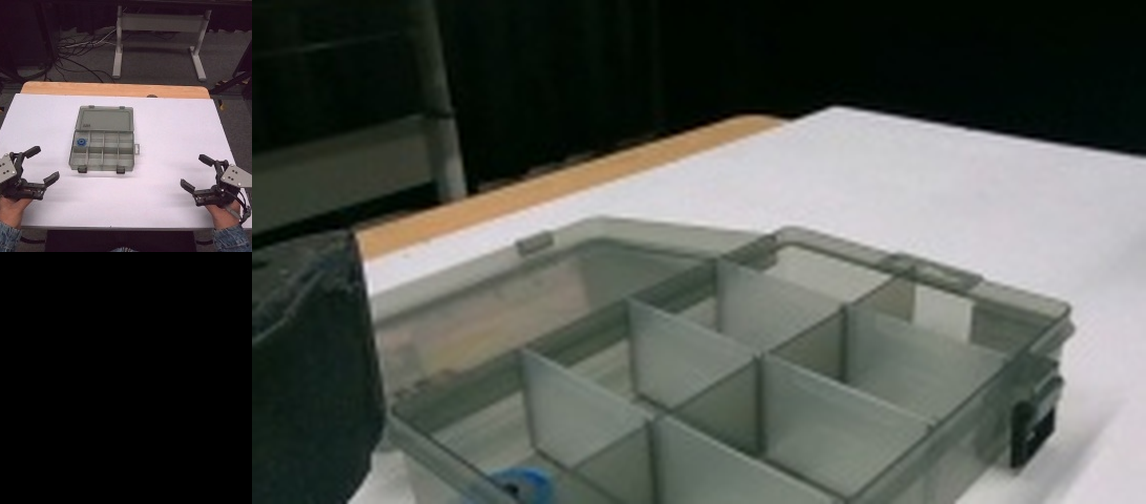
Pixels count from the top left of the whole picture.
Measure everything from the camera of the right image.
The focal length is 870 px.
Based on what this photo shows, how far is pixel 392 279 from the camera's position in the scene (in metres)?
0.451

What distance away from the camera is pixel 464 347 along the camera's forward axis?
36.9 centimetres

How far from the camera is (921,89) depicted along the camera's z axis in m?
1.222

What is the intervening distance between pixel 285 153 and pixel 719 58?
91.5cm

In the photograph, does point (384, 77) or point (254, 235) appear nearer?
point (254, 235)

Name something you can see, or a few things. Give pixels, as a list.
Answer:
- box [726, 422]

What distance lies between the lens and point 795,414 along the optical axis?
276 millimetres

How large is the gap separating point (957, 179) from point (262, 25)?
1760 mm

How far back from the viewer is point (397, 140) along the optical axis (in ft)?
6.283

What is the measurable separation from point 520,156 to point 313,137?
2.223 ft

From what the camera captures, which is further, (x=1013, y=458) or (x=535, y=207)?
(x=535, y=207)

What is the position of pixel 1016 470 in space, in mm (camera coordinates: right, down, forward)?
(107, 73, 281)

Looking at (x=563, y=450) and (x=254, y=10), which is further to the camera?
(x=254, y=10)

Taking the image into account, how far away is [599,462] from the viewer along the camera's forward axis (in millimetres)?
235

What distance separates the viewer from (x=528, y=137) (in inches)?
102.41

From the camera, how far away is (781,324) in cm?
33.6

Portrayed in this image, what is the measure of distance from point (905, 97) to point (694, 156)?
2.288 feet

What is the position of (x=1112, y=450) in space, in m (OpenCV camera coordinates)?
(0.144, 0.069, 0.290)
